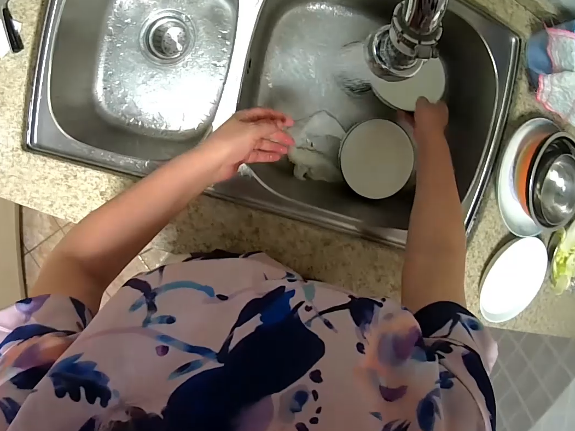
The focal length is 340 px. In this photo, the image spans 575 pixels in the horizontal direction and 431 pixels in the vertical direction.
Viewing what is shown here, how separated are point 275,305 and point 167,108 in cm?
48.0

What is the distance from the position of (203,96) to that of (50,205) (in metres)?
0.35

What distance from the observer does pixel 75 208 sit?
47.4 cm

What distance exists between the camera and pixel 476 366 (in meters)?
0.23

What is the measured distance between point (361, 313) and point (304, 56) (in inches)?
20.43

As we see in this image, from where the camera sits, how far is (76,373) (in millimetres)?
157

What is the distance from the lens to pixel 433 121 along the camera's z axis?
48.2cm

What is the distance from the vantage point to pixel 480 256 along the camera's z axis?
0.55m

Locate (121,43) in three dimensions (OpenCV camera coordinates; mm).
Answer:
(-310, -344, 541)

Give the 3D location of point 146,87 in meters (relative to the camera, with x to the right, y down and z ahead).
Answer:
(-0.264, -0.251, 0.578)

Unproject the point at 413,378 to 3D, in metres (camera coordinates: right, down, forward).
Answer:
(0.099, 0.117, 0.216)

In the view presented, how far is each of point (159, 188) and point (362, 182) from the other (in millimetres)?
391

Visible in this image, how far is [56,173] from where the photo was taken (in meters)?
0.45

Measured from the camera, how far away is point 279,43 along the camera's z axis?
59.3 centimetres

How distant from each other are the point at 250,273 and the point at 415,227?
0.25 metres

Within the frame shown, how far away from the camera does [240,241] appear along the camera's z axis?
508 mm

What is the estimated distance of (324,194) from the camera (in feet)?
2.06
